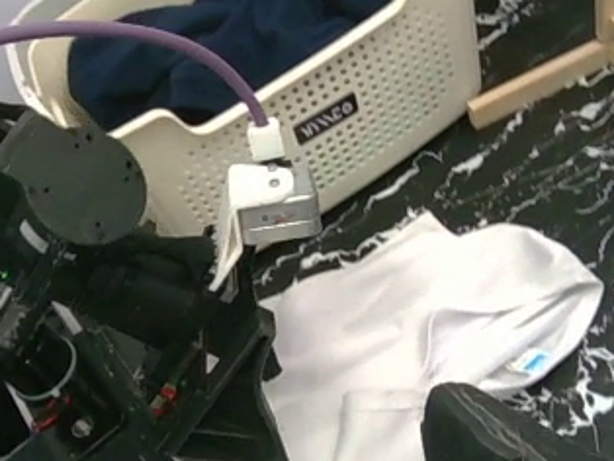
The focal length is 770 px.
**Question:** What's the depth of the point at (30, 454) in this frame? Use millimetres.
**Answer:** 638 mm

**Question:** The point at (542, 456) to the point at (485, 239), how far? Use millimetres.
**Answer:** 515 mm

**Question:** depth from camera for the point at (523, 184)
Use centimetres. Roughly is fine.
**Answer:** 66 cm

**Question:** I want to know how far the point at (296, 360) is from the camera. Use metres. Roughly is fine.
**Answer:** 0.58 m

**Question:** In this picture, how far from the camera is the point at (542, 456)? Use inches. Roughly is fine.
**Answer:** 4 in

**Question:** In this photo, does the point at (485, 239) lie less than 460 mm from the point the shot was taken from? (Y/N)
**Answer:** N

